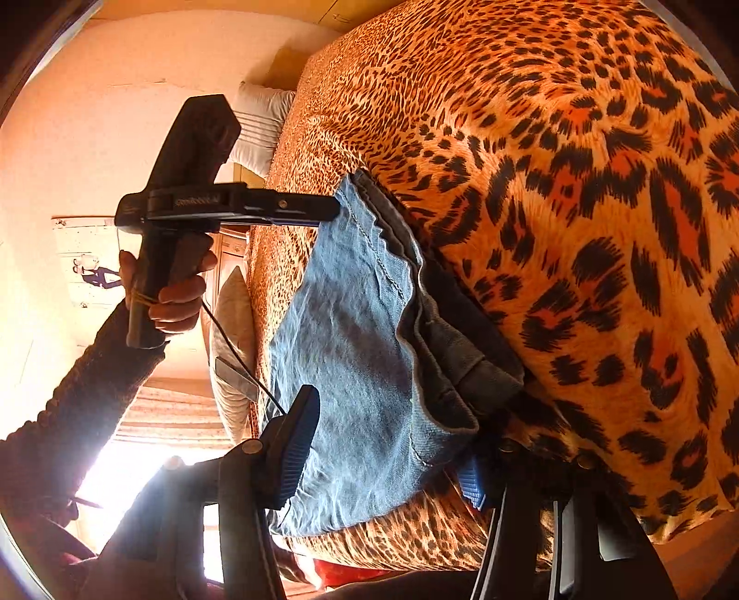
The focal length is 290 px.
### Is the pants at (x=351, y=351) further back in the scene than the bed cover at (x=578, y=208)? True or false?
True.

